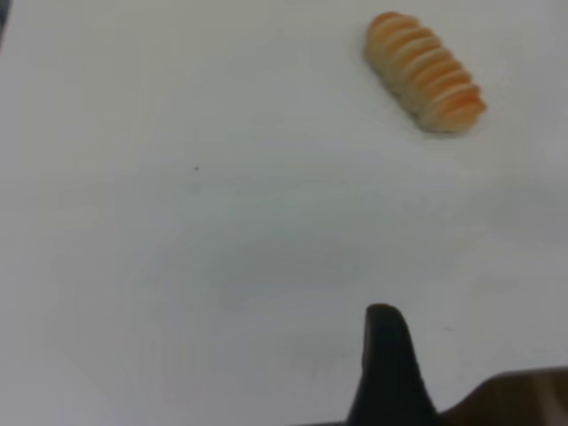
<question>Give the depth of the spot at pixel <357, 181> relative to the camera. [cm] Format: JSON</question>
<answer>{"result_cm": 49.3}</answer>
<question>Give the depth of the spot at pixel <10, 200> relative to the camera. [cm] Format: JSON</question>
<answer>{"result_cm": 49.0}</answer>
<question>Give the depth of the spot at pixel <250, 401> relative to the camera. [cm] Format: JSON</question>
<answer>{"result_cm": 41.1}</answer>
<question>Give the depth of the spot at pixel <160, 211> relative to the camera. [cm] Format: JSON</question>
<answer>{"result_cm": 48.2}</answer>
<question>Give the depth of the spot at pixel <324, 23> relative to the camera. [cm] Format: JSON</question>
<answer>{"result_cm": 57.8}</answer>
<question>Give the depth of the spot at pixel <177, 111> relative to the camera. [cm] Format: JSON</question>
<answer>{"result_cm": 53.0}</answer>
